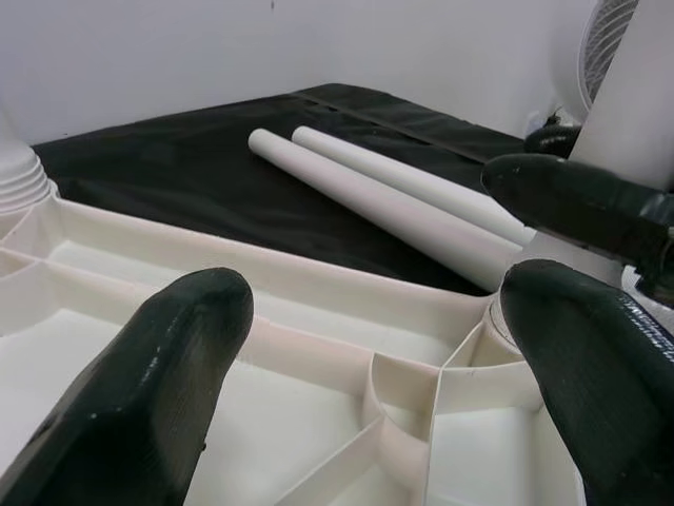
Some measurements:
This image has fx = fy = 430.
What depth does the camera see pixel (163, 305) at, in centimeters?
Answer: around 7.2 centimeters
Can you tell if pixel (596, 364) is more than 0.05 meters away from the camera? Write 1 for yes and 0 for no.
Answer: 1
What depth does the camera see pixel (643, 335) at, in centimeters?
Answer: around 6.4 centimeters
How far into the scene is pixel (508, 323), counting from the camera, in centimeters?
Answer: around 9.9 centimeters
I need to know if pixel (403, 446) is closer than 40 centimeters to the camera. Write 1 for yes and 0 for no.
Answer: 1
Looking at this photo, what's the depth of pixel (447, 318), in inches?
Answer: around 9.5 inches
